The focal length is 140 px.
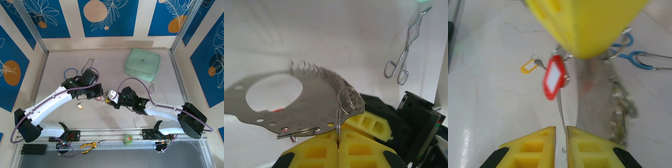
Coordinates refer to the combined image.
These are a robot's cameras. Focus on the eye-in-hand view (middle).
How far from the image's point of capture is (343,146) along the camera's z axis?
6.9cm

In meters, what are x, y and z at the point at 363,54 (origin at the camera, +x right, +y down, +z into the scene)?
(0.064, -0.070, 0.332)

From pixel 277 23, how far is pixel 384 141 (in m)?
0.23

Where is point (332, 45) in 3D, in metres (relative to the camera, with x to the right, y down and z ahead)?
(-0.008, -0.077, 0.286)

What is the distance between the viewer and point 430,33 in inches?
17.95

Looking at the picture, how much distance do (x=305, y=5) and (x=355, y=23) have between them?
0.11 meters

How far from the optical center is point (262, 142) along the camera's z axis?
257mm

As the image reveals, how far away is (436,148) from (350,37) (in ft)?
0.79

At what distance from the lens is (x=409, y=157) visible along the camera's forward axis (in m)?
0.13

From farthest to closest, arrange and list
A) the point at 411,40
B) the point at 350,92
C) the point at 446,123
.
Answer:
the point at 446,123, the point at 411,40, the point at 350,92

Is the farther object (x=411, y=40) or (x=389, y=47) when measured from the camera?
(x=411, y=40)

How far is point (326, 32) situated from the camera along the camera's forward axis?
10.78 inches

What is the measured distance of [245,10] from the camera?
203 millimetres

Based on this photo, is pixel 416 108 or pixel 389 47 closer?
pixel 416 108

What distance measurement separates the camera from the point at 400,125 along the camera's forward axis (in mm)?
126

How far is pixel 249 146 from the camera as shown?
9.71 inches

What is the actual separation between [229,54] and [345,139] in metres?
0.22
